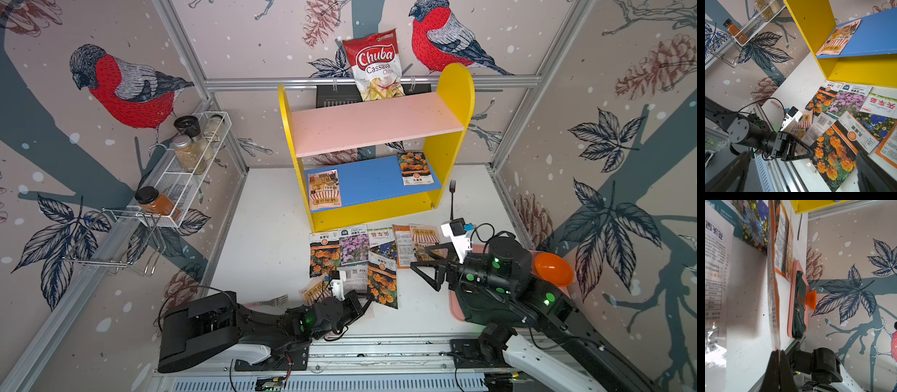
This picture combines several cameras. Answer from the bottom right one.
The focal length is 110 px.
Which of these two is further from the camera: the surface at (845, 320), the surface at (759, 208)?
The surface at (845, 320) is further.

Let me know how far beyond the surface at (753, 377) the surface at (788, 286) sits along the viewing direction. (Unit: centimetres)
It's 16.7 centimeters farther away.

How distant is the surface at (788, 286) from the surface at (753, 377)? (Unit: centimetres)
The distance is about 23.3 centimeters.

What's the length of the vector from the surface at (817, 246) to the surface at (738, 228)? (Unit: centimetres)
I get 70.3 centimeters.

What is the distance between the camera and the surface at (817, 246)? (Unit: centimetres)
Maybe 75.9 centimeters.

